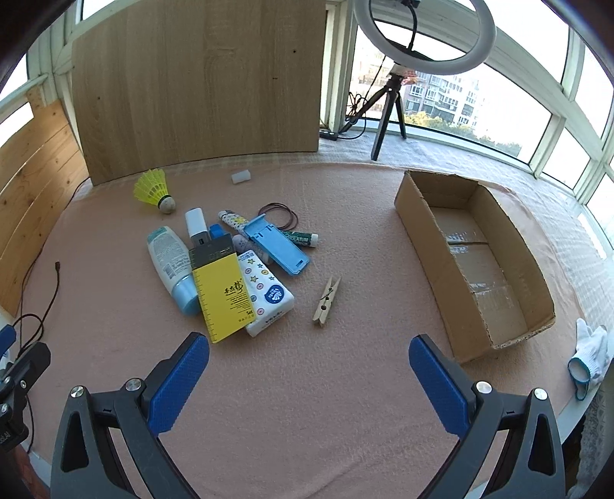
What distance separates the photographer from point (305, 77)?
1.067 ft

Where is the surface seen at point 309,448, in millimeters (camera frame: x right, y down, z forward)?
(2, 159, 163)

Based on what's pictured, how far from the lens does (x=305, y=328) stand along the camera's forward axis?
23.1cm

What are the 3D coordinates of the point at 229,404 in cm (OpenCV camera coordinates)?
(-7.2, 12.7, 18.2)

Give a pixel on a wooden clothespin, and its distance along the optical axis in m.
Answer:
[326, 298], 0.241 m

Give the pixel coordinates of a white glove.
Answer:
[591,353]

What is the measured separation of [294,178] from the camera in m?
0.373

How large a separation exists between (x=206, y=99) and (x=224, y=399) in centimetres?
46.5

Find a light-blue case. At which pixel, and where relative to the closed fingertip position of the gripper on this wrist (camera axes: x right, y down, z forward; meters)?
(276, 250), offset (-0.035, -0.054, 0.128)

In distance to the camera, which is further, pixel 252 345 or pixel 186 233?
pixel 186 233

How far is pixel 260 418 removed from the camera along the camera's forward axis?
177mm

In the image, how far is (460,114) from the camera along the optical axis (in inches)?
19.77

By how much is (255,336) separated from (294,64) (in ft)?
1.421

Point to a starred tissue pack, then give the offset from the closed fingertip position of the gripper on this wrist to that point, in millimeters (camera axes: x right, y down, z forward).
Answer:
(269,296), offset (-37, -9, 90)

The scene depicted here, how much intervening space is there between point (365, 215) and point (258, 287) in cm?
19.3

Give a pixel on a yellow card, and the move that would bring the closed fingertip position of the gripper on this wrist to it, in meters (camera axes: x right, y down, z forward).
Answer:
[223, 294], offset (-0.081, -0.010, 0.082)

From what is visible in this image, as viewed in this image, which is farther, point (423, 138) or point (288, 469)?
point (423, 138)

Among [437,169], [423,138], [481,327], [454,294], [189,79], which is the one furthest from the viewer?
[423,138]

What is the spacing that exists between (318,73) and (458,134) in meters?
0.524

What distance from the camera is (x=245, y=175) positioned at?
0.359 metres

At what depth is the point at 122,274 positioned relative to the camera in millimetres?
251

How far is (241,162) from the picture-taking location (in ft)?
1.327

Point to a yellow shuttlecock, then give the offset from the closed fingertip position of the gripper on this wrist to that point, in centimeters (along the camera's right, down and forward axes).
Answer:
(154, 190), offset (-24.0, -15.4, 16.9)
